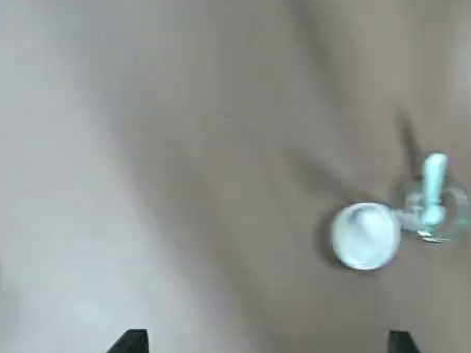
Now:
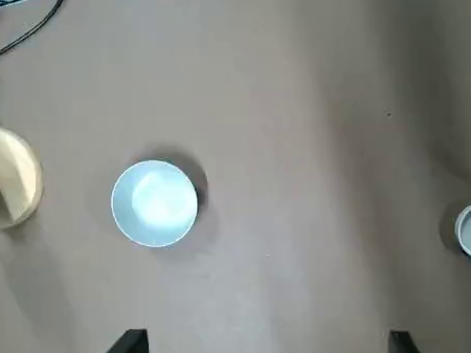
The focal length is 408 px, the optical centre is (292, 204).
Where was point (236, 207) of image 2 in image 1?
[43, 271]
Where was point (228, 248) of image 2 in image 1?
[43, 329]
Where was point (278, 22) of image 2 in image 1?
[59, 5]
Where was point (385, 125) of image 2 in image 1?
[230, 130]
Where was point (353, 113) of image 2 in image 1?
[186, 120]
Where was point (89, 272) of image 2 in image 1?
out of view
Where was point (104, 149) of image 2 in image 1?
out of view
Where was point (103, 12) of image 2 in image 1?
out of view
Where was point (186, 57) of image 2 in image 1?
out of view
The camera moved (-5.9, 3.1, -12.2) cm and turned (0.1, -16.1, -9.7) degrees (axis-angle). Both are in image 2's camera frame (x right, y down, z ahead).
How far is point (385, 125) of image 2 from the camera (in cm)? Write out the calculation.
Same point in image 1: (230, 130)
Lens distortion: small
Without the rotation = (230, 130) rotated by (-0.1, 16.1, 9.7) degrees = (358, 131)
Shift in x = 358 - 385 = -27 px
Pixels from centre = 358 - 292 = 66 px
Depth = (focal length * move right - pixels from centre * move ahead) / shift = (408 * (-5.9) - 66 * (-12.2)) / (-27) = (-2407.2 - (-805.2)) / (-27) = -1602 / (-27) = 59.3 cm
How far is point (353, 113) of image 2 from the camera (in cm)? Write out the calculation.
Same point in image 1: (186, 120)
Lens distortion: small
Without the rotation = (186, 120) rotated by (-0.1, 16.1, 9.7) degrees = (317, 116)
Shift in x = 317 - 353 = -36 px
Pixels from centre = 317 - 292 = 25 px
Depth = (focal length * move right - pixels from centre * move ahead) / shift = (408 * (-5.9) - 25 * (-12.2)) / (-36) = (-2407.2 - (-305)) / (-36) = -2102.2 / (-36) = 58.4 cm
